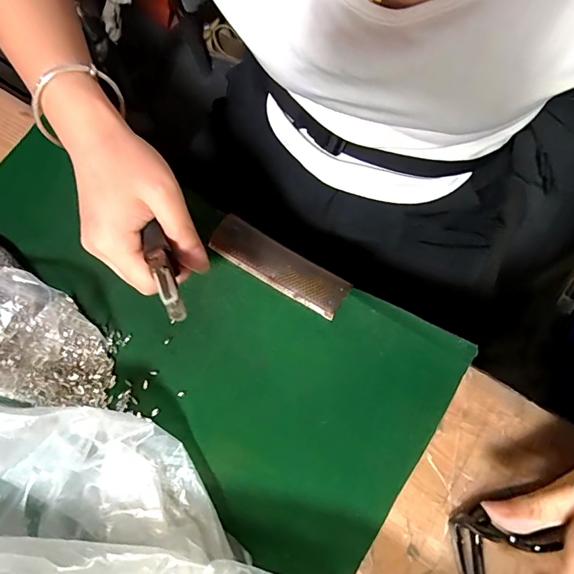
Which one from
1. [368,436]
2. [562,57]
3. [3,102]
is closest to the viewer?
[562,57]

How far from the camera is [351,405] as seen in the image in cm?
31.2

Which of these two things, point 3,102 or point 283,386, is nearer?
point 283,386

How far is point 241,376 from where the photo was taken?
1.053 ft

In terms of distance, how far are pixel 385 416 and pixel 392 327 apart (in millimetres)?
66

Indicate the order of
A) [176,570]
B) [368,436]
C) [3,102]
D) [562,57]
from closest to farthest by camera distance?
[562,57]
[176,570]
[368,436]
[3,102]

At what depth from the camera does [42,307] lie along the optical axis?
323 mm

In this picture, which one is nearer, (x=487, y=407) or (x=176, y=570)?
(x=176, y=570)

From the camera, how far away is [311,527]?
289mm

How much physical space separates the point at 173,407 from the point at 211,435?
0.035 meters

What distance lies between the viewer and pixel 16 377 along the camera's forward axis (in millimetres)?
310

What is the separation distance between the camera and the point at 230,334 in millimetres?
331

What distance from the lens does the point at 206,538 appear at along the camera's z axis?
28.2 cm

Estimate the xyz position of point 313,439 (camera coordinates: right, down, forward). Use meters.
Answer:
(0.019, 0.110, 0.306)

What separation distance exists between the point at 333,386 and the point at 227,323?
9.6 cm

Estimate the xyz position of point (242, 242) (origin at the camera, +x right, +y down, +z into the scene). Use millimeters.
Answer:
(-37, -37, 345)

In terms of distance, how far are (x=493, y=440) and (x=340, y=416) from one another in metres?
0.113

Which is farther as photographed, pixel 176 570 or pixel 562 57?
pixel 176 570

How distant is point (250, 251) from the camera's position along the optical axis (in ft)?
1.125

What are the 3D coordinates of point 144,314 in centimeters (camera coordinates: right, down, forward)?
(-11.4, 2.2, 33.7)

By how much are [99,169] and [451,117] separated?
0.673ft

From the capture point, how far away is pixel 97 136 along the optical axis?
246 mm

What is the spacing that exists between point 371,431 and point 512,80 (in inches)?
9.29
